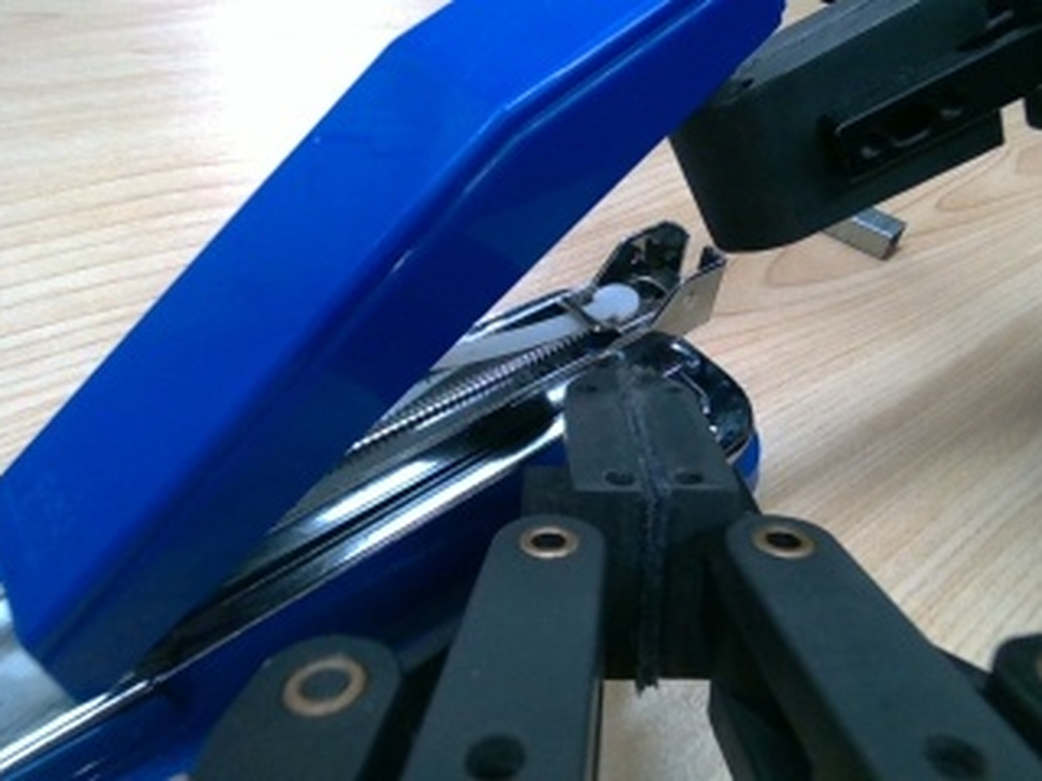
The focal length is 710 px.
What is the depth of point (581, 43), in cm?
7.3
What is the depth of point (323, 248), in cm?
7.2
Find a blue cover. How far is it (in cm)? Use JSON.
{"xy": [509, 105], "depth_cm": 7.0}
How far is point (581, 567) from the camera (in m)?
0.065
